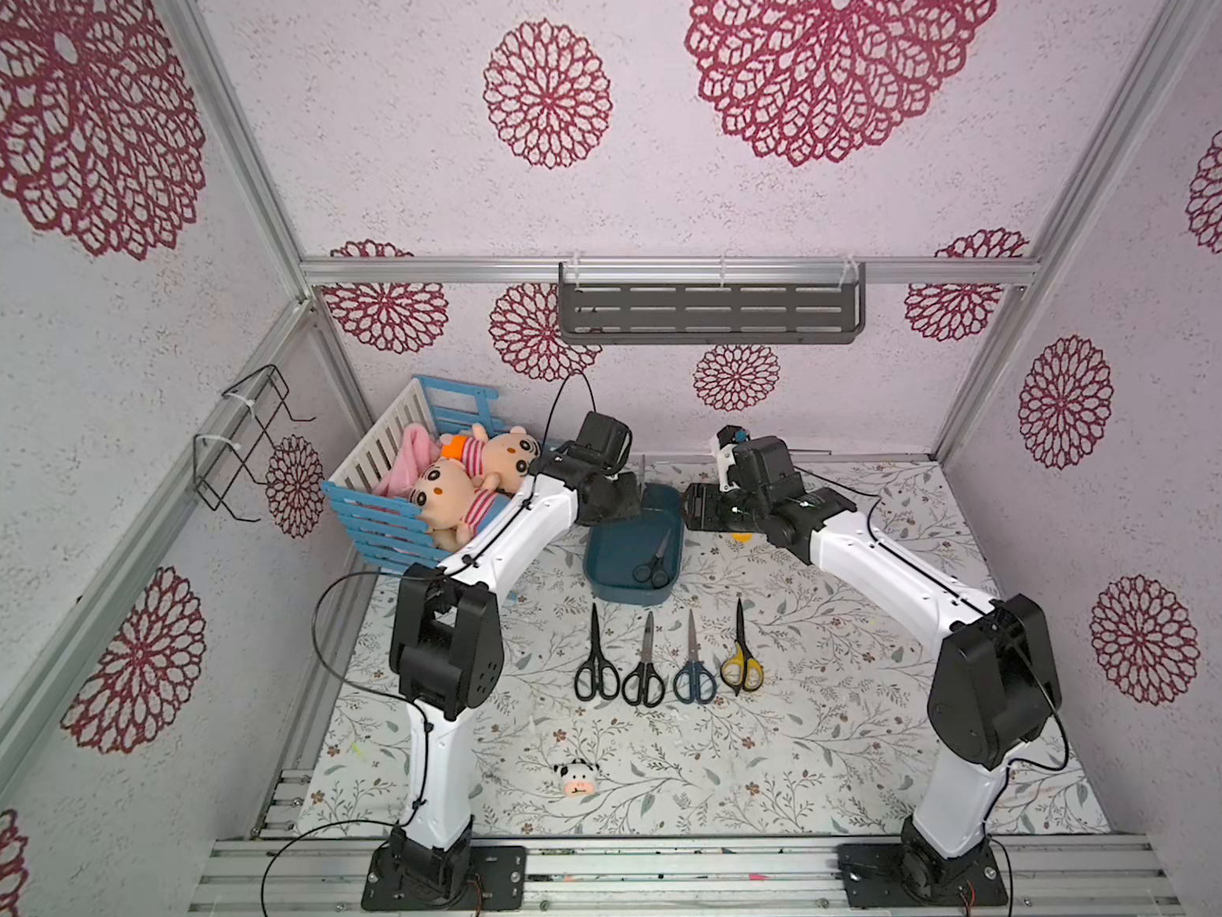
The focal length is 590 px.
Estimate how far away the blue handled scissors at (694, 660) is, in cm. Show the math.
True size ≈ 13.7 cm
Edge pixels: (694, 619), (694, 701)
Apparent size = 701 − 619 = 82 px
Distance from the camera = focal length × true size ÷ apparent size = 590 × 13.7 ÷ 82 = 98.6 cm
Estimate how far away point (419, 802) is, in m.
0.619
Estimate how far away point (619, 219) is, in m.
0.920
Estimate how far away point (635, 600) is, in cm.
102.0
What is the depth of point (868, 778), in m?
0.838
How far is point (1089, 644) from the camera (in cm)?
88.4
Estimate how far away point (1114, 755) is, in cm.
83.9
